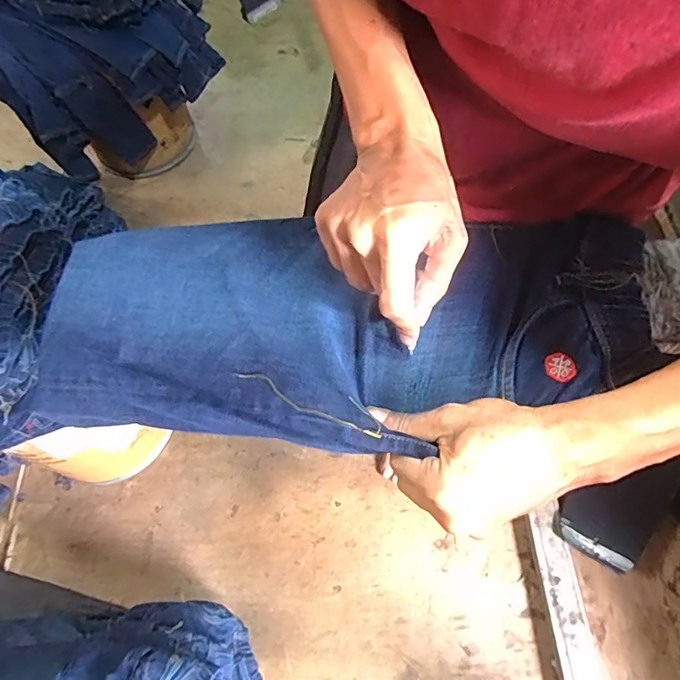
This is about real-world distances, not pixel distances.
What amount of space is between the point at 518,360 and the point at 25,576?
1.332m

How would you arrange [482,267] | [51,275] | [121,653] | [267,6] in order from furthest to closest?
1. [267,6]
2. [121,653]
3. [51,275]
4. [482,267]

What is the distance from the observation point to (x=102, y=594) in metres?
1.160

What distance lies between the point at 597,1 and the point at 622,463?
0.823ft

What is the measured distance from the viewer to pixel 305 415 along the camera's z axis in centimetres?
35.4

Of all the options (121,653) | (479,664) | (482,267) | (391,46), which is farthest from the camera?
(479,664)

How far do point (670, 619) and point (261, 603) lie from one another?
0.870 m

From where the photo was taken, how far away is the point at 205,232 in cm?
45.0

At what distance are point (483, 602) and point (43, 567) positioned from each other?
1038 mm

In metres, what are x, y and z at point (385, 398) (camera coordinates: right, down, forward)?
(0.035, 0.044, 0.376)

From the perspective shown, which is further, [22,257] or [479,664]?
[479,664]

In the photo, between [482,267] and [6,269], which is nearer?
[482,267]

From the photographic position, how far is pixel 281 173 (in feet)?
6.001

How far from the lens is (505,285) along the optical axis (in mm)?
392

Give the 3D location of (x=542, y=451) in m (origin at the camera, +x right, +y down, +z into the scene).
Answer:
(0.128, 0.070, 0.311)

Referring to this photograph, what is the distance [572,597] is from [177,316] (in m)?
1.034

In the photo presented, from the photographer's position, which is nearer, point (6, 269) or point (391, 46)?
point (391, 46)

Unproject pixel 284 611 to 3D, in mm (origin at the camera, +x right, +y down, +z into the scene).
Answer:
(-125, 609, 1106)

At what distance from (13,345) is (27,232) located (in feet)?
0.526

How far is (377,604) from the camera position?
1.094 metres

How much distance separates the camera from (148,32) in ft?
4.785

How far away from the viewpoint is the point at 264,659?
1.074 meters

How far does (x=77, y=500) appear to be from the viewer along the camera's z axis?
127.2 cm
